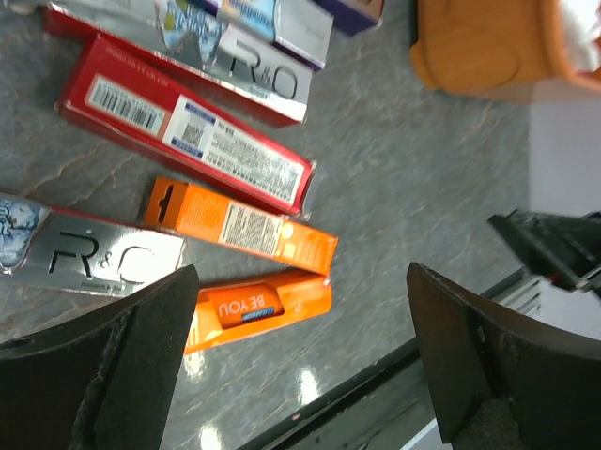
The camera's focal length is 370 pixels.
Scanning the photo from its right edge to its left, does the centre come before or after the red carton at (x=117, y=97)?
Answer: Before.
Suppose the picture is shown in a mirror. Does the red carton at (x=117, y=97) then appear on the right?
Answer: Yes.
